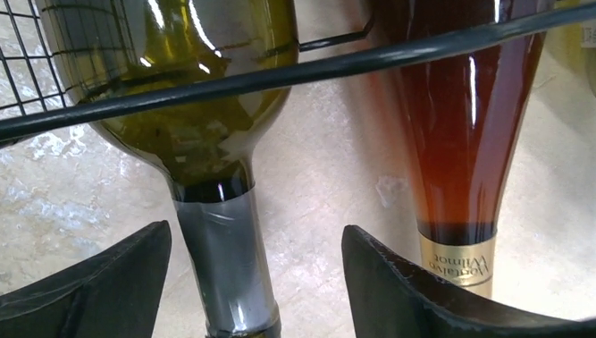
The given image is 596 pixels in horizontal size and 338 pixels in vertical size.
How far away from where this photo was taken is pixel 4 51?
0.509 feet

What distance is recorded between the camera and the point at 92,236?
18.4cm

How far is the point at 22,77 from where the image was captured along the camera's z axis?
0.523 ft

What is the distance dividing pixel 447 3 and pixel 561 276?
0.194 m

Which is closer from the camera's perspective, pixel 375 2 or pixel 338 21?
pixel 375 2

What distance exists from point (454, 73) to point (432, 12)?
0.021 metres

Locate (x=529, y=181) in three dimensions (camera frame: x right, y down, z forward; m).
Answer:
(0.122, 0.006, 0.211)

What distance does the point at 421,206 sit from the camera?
6.17 inches

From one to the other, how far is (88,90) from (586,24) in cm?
17.8

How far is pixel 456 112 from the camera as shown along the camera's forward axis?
0.132 metres

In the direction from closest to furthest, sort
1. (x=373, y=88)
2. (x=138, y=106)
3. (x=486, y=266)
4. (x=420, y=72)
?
1. (x=138, y=106)
2. (x=420, y=72)
3. (x=486, y=266)
4. (x=373, y=88)

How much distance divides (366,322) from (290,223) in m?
0.092

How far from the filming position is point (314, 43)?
17.4 cm

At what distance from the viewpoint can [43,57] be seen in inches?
6.25

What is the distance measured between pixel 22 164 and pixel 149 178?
2.27 inches

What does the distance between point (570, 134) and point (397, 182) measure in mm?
94

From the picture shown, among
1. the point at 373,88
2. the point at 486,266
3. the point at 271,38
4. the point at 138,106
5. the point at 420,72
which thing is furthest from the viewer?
the point at 373,88

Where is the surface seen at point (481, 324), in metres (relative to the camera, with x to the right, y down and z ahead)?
(0.027, 0.023, 0.059)

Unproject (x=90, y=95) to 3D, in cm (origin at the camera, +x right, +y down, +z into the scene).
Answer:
(-5.7, -2.0, 10.2)

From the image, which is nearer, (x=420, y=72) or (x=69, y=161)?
(x=420, y=72)

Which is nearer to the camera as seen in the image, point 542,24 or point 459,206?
point 542,24

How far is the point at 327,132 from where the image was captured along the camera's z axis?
0.187m

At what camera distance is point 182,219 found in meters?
0.127
